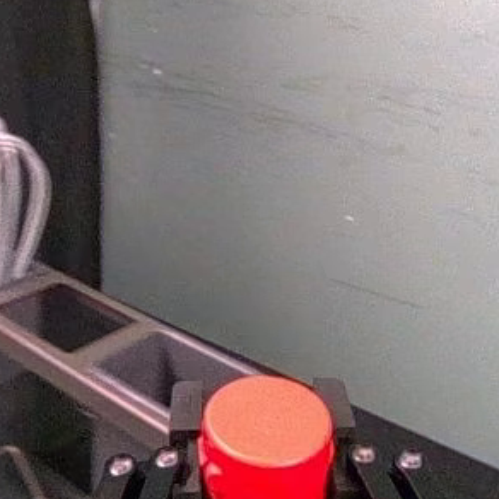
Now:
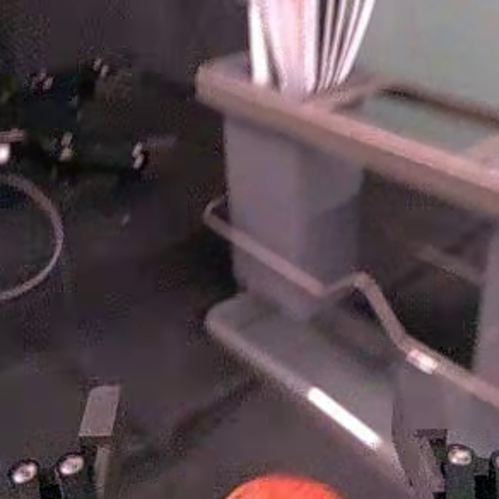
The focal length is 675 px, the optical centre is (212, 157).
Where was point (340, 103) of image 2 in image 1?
[5, 300]
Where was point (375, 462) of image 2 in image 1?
out of view
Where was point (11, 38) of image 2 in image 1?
out of view
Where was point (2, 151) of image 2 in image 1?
out of view
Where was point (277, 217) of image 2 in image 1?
out of view
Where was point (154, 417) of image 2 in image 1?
out of view
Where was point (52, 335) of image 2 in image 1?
out of view
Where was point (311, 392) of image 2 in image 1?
out of view
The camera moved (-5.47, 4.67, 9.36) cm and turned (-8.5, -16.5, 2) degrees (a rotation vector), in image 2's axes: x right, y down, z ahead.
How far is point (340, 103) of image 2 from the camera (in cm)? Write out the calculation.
Same point in image 1: (5, 300)
Lens distortion: small
With the camera's turn undone = (5, 300) rotated by (8.5, 16.5, -2) degrees = (211, 197)
Shift in x = 211 − 340 = -129 px
Pixels from centre = 211 − 212 = -1 px
Depth = (focal length × move right − pixels from centre × move ahead) ÷ shift = (675 × (-5.47) − (-1) × 9.36) ÷ (-129) = (-3692.25 − (-9.36)) ÷ (-129) = -3682.89 ÷ (-129) = 28.5 cm
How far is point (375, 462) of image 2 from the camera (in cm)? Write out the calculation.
Same point in image 1: out of view, so can't triangulate
Depth by eye ≈ 29.9 cm
